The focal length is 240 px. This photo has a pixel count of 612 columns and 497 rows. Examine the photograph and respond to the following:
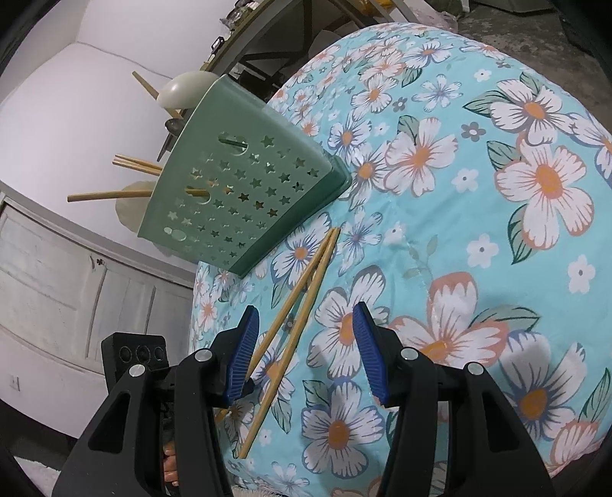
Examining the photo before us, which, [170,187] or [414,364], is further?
[170,187]

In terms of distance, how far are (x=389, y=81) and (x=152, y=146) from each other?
1777 mm

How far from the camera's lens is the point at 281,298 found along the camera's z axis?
205 millimetres

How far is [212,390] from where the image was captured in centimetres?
6.5

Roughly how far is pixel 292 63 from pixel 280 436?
1516 mm

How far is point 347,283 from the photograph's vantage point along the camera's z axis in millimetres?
158

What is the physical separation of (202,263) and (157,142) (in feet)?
5.184

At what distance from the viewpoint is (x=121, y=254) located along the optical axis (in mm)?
1206

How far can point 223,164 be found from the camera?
0.556 ft

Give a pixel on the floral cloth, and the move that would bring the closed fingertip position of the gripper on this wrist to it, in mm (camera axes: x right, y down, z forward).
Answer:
(478,229), offset (92, -49, -30)

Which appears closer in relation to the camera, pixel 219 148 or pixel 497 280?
pixel 497 280

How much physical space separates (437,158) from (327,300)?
12.7 cm

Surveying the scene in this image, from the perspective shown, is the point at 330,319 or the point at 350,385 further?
the point at 330,319

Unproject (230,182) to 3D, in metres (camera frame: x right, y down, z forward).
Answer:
(-0.061, -0.059, 0.184)

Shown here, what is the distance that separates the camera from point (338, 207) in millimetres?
193

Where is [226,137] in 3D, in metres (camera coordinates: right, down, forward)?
(-0.056, -0.085, 0.152)

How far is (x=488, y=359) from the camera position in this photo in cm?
7.5

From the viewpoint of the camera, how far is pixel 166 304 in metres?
1.436
